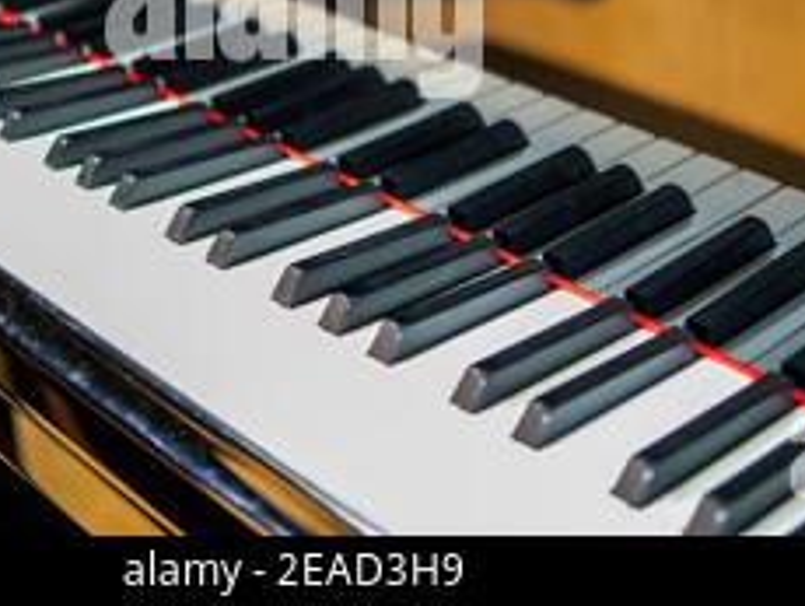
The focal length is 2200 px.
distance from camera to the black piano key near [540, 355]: 74.2 cm
